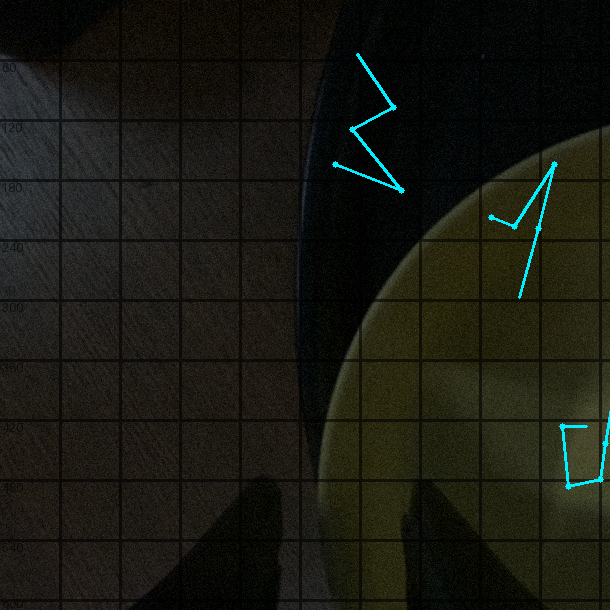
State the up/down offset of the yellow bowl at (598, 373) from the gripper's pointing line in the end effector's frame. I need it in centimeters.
Up 0.9cm.
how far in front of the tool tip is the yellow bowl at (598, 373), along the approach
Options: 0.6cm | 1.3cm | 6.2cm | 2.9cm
2.9cm
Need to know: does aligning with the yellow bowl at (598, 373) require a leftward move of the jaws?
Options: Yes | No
No
